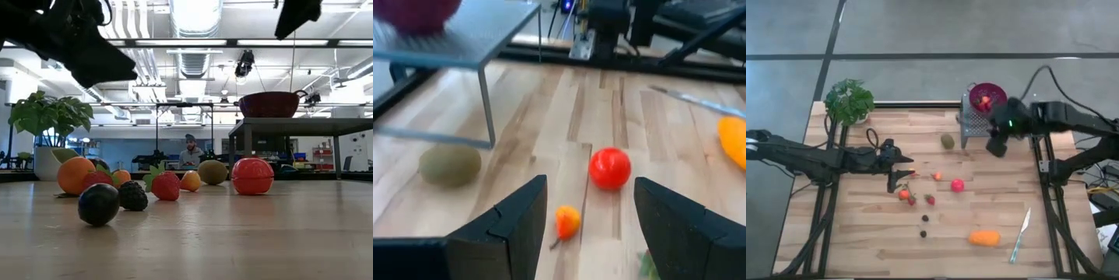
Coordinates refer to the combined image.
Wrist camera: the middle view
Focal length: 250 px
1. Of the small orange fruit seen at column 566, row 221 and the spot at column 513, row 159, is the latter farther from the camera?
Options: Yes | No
Yes
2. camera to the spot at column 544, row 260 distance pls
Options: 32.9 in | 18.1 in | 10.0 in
10.0 in
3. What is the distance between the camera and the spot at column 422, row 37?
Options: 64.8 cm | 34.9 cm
34.9 cm
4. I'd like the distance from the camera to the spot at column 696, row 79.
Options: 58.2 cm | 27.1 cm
58.2 cm
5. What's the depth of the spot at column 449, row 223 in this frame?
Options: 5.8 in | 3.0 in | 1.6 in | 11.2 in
11.2 in
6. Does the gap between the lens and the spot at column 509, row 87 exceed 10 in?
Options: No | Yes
Yes
